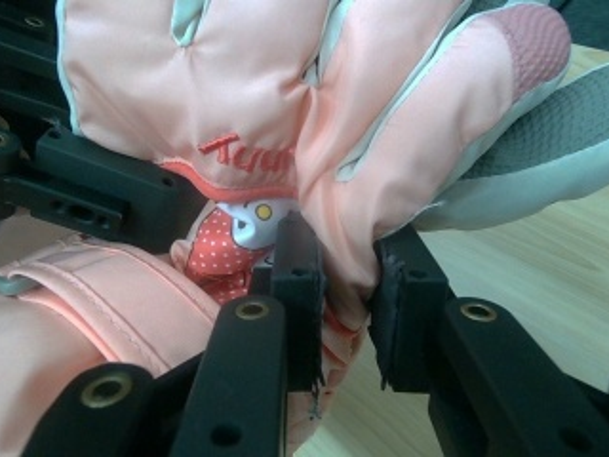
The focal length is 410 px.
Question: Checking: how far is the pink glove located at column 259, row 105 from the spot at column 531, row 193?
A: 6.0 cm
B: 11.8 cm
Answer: A

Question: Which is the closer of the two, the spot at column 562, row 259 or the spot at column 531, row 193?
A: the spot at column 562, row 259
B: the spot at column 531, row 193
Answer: B

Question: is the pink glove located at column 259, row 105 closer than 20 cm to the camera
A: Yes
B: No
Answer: A

